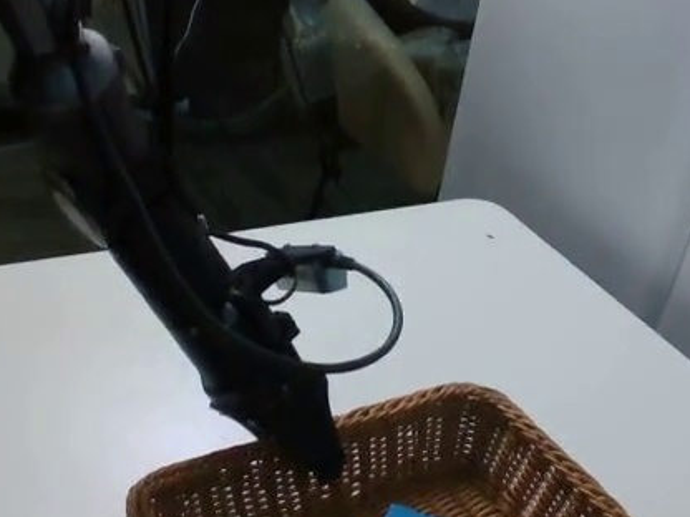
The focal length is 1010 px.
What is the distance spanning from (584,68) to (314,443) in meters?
0.62

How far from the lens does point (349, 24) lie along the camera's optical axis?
2.05 metres

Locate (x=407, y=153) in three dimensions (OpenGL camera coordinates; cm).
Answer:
(12.2, 20.7, -201.8)

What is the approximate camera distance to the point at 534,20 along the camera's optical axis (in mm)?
1149

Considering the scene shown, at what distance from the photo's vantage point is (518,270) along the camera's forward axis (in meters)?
1.03

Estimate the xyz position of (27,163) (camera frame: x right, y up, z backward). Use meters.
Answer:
(-0.821, 0.247, -2.612)

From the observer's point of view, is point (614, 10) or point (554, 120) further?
point (554, 120)

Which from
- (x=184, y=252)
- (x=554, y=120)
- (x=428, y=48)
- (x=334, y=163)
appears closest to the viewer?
(x=184, y=252)

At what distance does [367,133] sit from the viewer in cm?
209.3

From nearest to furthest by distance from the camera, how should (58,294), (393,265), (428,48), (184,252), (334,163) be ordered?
(184,252) → (58,294) → (393,265) → (428,48) → (334,163)

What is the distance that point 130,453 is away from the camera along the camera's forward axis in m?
0.73

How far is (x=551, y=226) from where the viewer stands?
1.18 meters

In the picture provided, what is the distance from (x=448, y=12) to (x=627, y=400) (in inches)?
51.70

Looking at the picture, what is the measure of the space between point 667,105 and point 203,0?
1.67m

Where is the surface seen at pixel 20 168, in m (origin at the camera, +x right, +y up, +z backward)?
(-0.829, 0.231, -2.583)

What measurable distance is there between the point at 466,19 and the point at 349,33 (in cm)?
23.4

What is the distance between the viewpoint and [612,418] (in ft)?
2.80

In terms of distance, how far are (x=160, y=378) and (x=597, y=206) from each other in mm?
536

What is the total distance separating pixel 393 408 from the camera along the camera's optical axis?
2.353 feet

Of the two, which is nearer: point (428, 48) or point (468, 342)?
point (468, 342)

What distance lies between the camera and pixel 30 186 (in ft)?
8.24

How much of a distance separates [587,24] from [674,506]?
0.52m

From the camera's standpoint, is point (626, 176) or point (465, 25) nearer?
point (626, 176)
